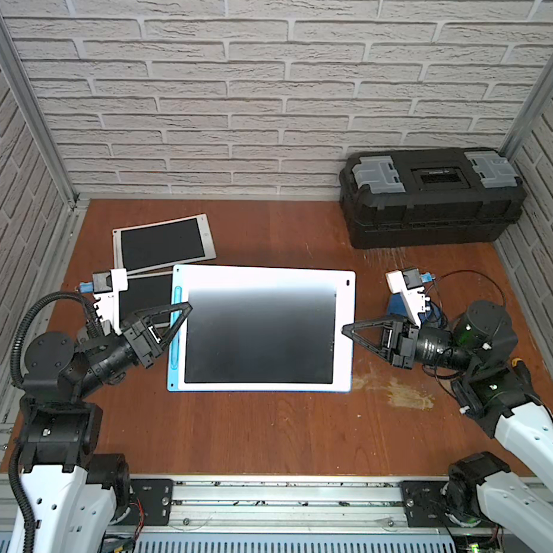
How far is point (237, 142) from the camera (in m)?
1.130
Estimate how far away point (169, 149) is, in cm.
115.5
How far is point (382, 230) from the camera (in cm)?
103.1
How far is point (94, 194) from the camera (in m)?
1.265
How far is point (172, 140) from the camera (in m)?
1.129
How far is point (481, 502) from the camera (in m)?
0.638
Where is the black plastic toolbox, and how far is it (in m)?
(438, 196), 1.001 m
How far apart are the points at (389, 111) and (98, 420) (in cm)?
92.2
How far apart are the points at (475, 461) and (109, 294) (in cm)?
62.4
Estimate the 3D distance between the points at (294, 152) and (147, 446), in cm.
77.9
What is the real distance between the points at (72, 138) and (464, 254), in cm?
106.4
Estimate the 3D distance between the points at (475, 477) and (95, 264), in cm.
90.7
